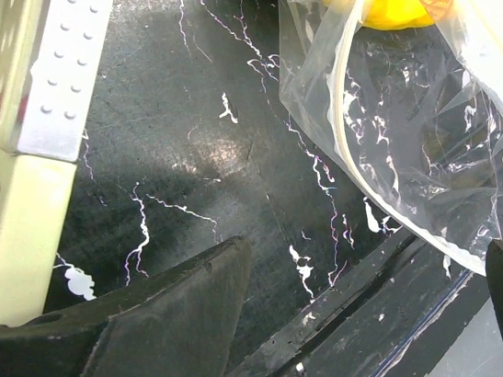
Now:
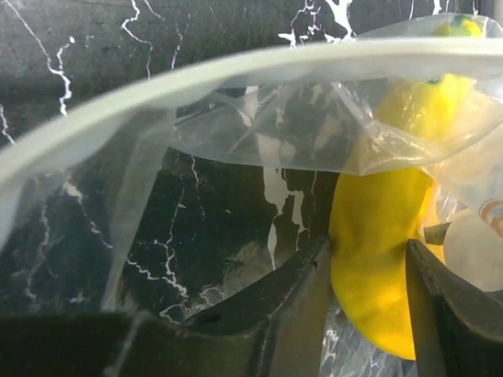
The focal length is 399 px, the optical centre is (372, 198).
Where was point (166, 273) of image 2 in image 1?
[245, 37]
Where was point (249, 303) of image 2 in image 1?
on the gripper
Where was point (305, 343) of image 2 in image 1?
on the gripper
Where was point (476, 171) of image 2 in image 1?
out of view
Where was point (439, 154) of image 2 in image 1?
out of view
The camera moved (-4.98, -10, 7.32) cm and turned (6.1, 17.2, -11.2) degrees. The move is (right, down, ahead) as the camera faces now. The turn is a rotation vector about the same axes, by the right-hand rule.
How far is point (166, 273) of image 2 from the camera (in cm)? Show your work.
Match in image 1: (245, 37)
Lens distortion: small
Corrected for the turn = (245, 37) rotated by (-6.1, -17.2, 11.2) degrees = (140, 30)
Disparity in y = 30 - 273 = -243 px
Pixels from centre = 30 - 198 = -168 px
Depth = (focal length × move down - pixels from centre × move ahead) / disparity = (399 × (-10) - (-168) × 7.32) / (-243) = (-3990 - (-1229.76)) / (-243) = -2760.24 / (-243) = 11.4 cm
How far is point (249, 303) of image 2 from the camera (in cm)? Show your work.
Match in image 1: it moves with the camera, so can't triangulate
Estimated depth ≈ 8.4 cm
